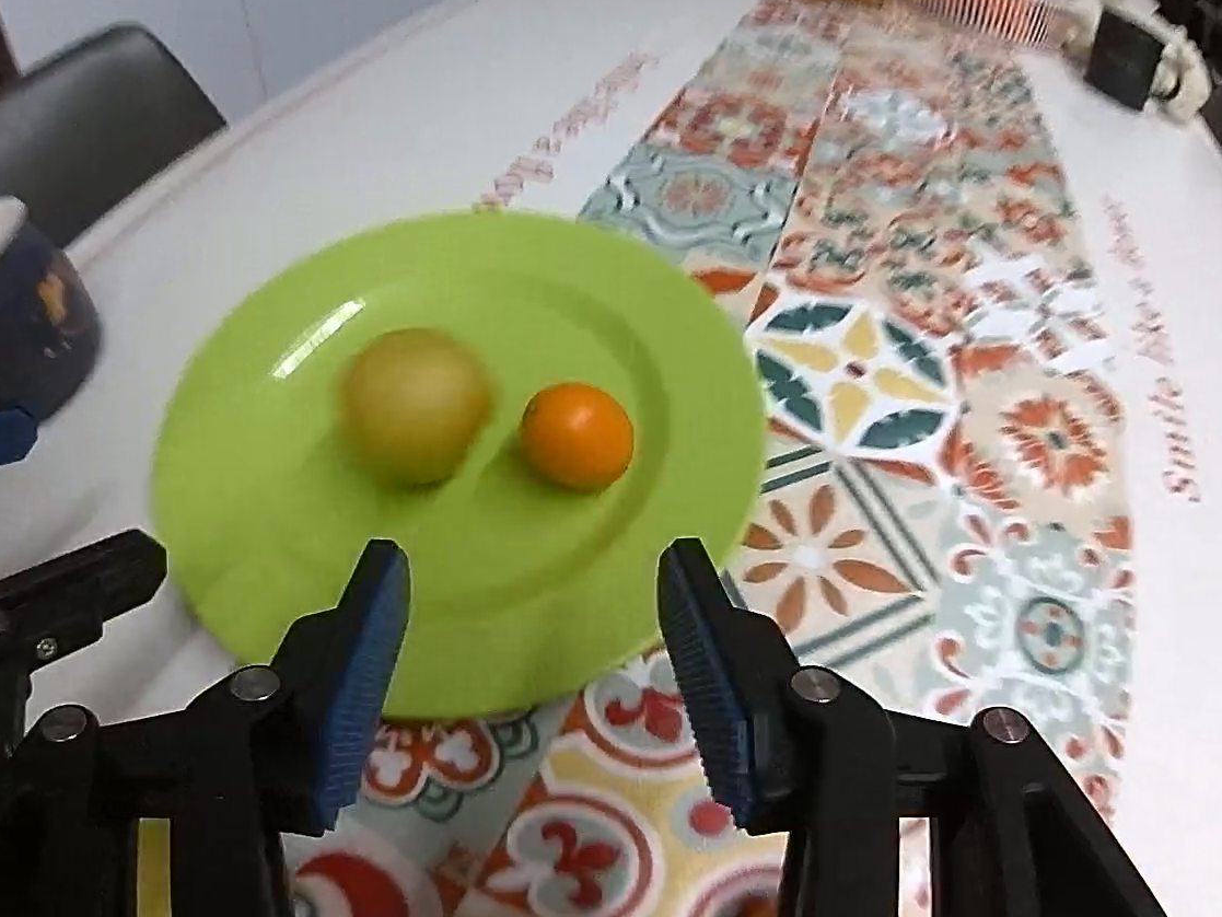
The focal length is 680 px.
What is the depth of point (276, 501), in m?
0.222
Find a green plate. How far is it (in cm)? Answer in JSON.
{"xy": [532, 577], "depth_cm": 19.9}
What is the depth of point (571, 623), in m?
0.179
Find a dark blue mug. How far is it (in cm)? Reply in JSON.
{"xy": [9, 325], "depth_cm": 22.6}
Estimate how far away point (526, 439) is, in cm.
21.3
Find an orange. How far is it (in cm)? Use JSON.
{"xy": [574, 433], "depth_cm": 20.6}
